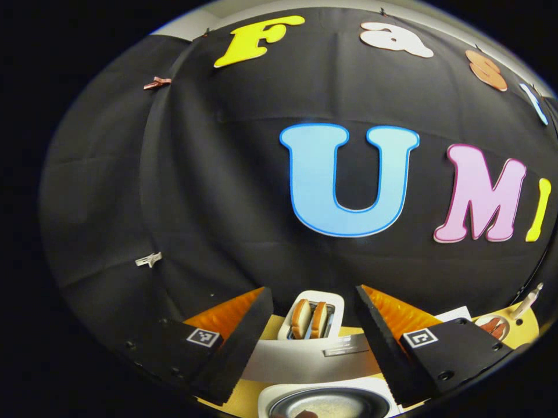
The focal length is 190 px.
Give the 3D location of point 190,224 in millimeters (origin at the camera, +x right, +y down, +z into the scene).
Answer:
(-282, 52, 542)

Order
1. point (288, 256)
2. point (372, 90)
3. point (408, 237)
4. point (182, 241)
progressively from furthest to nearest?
point (182, 241), point (288, 256), point (408, 237), point (372, 90)

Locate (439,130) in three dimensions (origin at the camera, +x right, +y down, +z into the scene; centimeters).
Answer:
(33.7, -20.5, 25.7)

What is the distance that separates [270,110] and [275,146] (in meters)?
0.105

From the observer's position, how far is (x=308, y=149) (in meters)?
0.383

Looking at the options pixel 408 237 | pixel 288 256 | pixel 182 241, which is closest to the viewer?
pixel 408 237

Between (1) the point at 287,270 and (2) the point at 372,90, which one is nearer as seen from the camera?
(2) the point at 372,90

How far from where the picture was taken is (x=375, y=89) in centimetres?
29.1

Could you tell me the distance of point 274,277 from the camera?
0.501 meters

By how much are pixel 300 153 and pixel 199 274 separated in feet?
1.815

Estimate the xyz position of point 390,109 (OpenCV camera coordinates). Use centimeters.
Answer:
(22.7, -25.2, 29.2)

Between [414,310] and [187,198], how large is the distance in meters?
0.591

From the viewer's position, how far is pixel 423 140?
0.285m

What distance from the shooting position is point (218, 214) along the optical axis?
1.633 feet

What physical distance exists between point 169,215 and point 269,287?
0.426 metres

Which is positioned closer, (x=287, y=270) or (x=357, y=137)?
(x=357, y=137)

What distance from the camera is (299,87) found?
0.351 m

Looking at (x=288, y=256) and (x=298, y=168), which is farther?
(x=288, y=256)

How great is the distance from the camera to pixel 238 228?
49.2cm

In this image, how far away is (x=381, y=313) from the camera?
89 millimetres

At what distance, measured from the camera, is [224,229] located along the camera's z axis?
1.659ft

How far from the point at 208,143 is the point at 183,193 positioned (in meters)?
0.190

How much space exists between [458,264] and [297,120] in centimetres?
60.7
